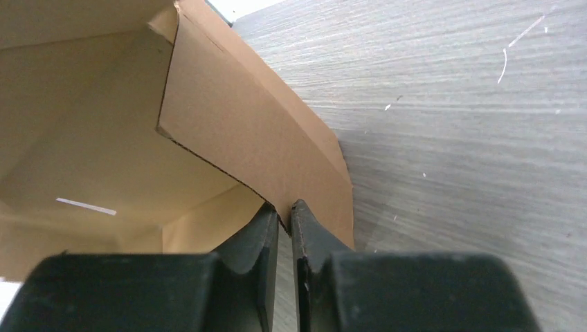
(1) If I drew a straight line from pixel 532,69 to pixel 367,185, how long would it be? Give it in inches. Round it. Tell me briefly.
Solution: 5 inches or so.
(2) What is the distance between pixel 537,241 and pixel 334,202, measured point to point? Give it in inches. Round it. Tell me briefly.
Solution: It's about 4 inches.
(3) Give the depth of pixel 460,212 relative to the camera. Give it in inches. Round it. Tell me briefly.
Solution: About 7 inches from the camera.
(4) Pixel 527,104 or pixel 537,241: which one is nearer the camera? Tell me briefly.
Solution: Pixel 537,241 is nearer.
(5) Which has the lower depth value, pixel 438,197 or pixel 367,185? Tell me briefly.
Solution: Pixel 438,197, I think.
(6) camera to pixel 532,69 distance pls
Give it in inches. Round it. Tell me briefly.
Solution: Roughly 8 inches from the viewpoint.
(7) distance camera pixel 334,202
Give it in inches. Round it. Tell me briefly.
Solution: It's about 8 inches away.
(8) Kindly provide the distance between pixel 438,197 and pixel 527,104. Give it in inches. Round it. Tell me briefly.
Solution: That's roughly 3 inches.
